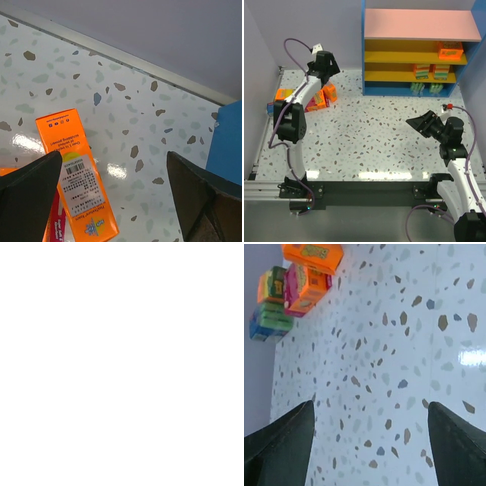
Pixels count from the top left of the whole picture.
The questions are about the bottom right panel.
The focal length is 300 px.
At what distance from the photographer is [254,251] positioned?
854 millimetres

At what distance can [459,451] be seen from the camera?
92mm

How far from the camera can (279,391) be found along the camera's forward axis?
787mm

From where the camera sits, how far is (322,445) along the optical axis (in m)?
0.56

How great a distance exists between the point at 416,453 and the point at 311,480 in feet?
1.00

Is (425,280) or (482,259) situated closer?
(482,259)

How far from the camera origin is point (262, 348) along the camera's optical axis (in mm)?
862

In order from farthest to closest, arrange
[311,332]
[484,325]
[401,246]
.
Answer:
[311,332]
[401,246]
[484,325]

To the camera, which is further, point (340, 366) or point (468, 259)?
point (340, 366)

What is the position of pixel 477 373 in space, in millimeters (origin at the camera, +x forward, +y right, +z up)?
(300, 114, -9)

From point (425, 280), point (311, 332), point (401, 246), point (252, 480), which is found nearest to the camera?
point (252, 480)

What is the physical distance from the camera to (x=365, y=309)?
1.579 ft

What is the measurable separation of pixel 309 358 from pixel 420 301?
0.33 meters

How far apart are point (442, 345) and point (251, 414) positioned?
2.188ft

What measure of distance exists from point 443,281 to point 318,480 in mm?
423

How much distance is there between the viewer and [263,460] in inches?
3.16

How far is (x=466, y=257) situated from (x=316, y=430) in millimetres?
413

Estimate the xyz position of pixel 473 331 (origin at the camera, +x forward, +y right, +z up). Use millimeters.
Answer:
(308, 113, 35)

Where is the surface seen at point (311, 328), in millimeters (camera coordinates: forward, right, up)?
(651, -115, 79)

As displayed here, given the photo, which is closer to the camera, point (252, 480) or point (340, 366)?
point (252, 480)

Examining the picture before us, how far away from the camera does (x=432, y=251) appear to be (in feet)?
1.21

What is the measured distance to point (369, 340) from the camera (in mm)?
465

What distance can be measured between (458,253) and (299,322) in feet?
1.51
